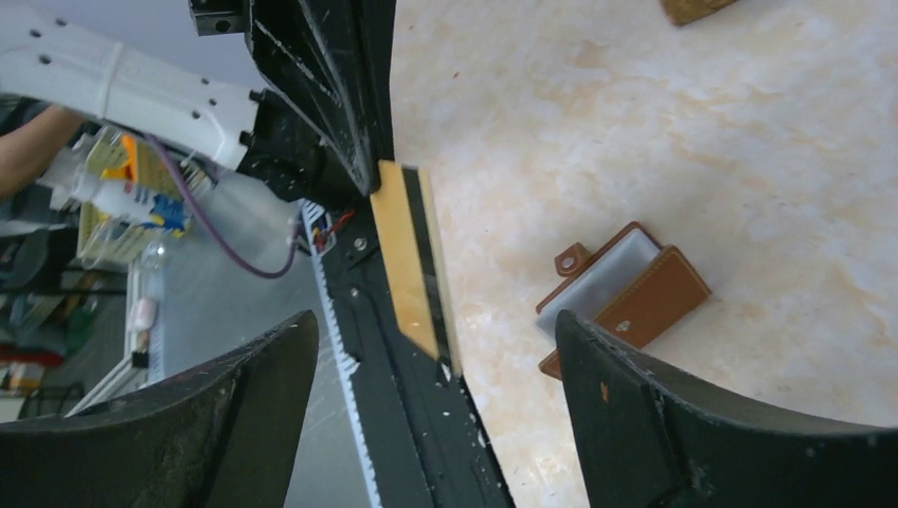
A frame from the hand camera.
Pushing the brown leather wallet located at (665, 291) away from the gold credit card located at (403, 196): left or right, camera view?
Answer:
right
If you had to nudge the brown leather wallet out of the gripper's reach, which direction, right or left, in the camera frame would you nudge it?
Answer:
right
Suppose a depth-based mist overlay is applied to the picture. Which of the gold credit card located at (403, 196) or the brown leather wallet would be hidden more by the mist?
Answer:
the brown leather wallet
If you scatter-plot the objects' pixel coordinates on matplotlib's default y-up axes without inverting them, which of the gold credit card located at (403, 196) or the brown leather wallet is plotted higher?
Answer:
the brown leather wallet
